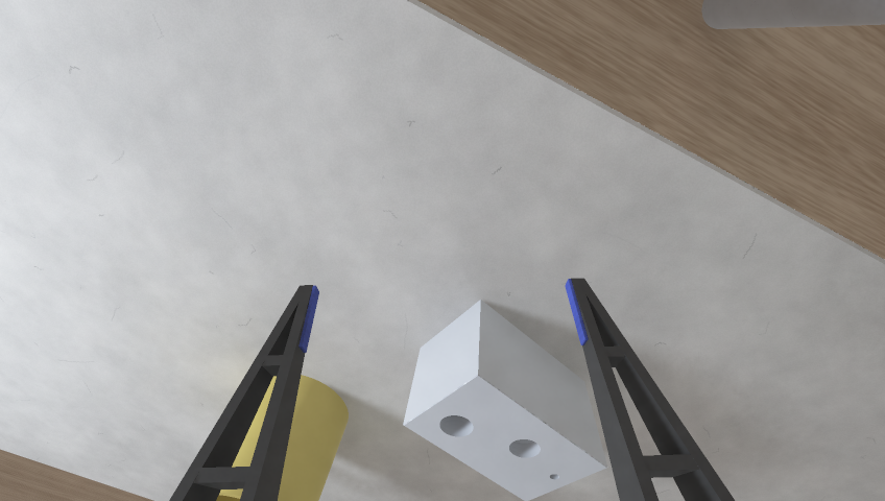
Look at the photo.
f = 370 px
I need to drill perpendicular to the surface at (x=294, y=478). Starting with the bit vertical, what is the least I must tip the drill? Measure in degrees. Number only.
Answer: 90
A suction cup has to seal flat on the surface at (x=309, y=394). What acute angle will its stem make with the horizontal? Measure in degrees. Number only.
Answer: 0
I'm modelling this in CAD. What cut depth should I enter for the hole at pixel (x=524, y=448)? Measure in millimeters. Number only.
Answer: 10
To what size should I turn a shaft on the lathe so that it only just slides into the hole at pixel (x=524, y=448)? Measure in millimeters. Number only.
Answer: 19
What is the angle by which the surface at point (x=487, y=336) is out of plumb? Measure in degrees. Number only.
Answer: 0
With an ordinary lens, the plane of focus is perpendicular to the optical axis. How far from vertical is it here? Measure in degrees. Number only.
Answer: 59
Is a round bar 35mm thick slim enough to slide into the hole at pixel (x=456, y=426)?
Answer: No.
